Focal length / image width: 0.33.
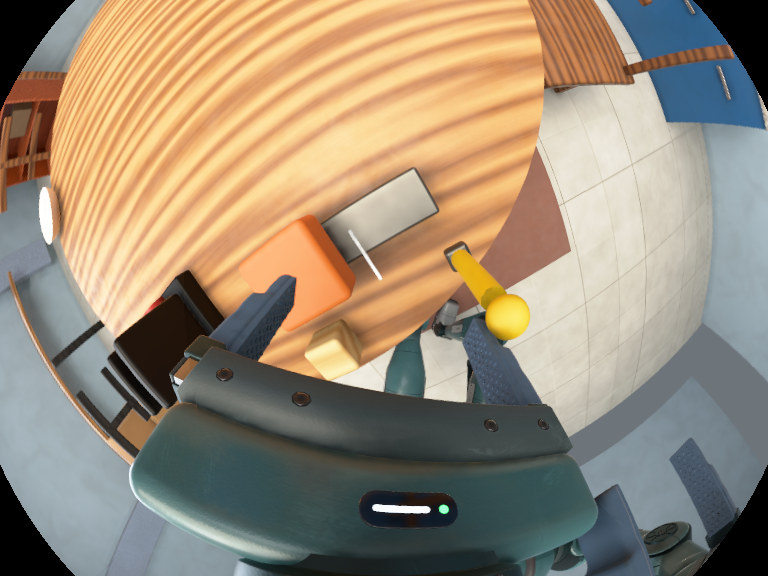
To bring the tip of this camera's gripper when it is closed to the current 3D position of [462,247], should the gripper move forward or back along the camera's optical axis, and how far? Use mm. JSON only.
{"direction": "forward", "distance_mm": 86}

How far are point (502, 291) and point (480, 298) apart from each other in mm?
16

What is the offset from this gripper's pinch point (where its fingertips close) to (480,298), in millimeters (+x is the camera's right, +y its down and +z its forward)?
(64, -8, 9)

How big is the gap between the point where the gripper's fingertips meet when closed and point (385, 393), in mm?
90

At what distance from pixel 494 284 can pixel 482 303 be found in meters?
0.015

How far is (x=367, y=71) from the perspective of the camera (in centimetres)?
23.7

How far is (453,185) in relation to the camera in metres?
0.296

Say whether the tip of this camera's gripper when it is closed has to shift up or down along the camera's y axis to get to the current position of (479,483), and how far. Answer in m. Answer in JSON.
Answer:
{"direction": "down", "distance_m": 0.027}

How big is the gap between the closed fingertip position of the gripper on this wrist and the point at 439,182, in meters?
0.217

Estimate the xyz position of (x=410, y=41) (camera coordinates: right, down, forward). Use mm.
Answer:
(34, -315, 216)

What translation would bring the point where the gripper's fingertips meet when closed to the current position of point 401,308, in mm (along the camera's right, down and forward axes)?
(25, 15, 216)

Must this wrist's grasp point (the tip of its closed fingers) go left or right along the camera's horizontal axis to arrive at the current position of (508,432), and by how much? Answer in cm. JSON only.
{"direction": "right", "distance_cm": 3.4}

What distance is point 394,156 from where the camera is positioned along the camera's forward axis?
0.284m

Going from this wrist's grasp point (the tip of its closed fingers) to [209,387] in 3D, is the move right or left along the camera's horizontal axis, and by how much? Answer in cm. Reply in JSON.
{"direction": "left", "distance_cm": 4.1}

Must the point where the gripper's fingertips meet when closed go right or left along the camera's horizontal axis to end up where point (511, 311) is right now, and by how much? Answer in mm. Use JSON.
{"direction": "right", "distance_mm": 69}

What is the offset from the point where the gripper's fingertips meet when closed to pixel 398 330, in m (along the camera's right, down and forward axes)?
(0.022, 0.050, 0.231)

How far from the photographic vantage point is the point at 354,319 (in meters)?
0.377

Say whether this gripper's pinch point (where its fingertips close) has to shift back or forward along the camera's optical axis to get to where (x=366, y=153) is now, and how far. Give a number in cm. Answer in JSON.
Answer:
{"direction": "forward", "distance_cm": 13.1}

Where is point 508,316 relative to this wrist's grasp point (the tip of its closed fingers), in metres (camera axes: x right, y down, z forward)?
(0.067, 0.001, -0.026)

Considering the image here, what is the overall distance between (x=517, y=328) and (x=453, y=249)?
0.130 meters
